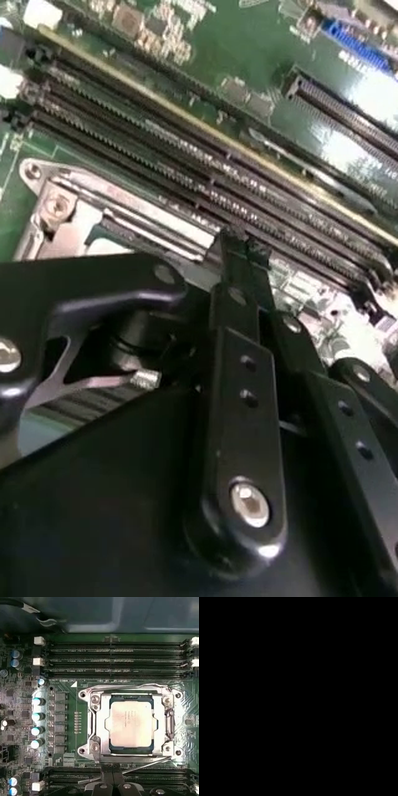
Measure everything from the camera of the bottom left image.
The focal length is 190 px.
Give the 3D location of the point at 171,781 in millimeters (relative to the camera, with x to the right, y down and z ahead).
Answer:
(69, 81, 179)

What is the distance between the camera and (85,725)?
188 millimetres

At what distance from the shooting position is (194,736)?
7.30 inches

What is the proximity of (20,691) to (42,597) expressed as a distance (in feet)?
0.308

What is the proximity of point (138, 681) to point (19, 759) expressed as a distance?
0.141 m

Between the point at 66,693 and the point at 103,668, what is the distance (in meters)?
0.044

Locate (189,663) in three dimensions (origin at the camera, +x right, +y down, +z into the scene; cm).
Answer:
(8.4, -3.1, 17.7)

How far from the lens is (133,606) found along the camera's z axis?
0.487 feet

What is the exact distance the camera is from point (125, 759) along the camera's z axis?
184mm

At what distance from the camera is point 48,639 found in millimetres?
184

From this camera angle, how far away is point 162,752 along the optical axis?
0.179m

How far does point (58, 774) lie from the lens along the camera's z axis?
0.183m

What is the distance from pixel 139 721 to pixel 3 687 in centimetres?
14.0

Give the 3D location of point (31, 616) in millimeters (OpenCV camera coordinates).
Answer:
(-58, -69, 164)

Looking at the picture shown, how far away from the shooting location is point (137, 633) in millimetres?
195

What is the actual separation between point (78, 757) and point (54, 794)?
0.275ft

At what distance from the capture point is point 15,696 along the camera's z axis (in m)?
0.192

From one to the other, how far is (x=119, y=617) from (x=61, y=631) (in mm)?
62
